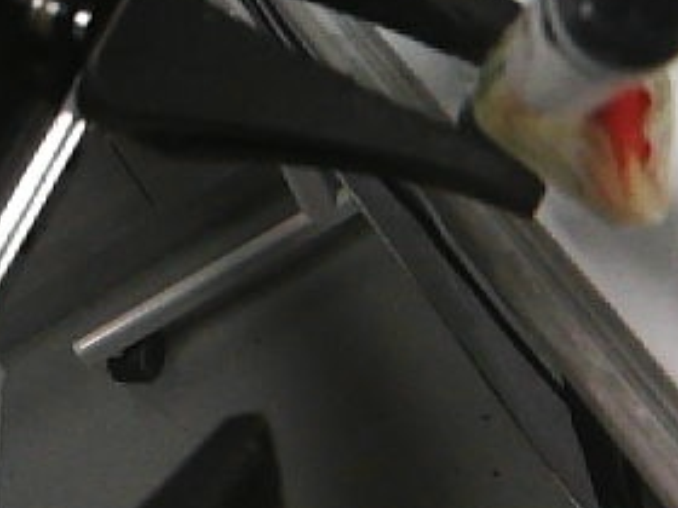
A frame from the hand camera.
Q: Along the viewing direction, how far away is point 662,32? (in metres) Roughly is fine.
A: Approximately 0.13 m.
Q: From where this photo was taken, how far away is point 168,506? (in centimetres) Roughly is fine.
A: Looks like 10 cm.
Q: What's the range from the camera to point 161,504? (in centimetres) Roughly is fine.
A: Roughly 9 cm.
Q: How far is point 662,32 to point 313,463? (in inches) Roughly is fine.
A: Close to 42 in.
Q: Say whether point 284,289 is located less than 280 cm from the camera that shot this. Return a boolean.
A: True
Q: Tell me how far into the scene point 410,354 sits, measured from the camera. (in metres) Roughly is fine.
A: That's 1.15 m.
